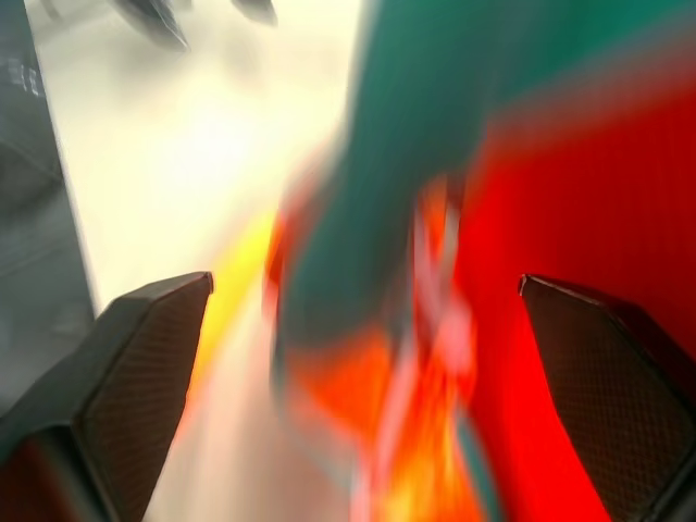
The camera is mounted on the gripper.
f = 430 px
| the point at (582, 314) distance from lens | 0.077 meters |
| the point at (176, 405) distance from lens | 0.081 meters |
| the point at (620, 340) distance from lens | 0.066 meters |
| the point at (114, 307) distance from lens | 0.074 meters |
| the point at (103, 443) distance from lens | 0.057 meters |
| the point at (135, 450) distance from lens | 0.064 meters |
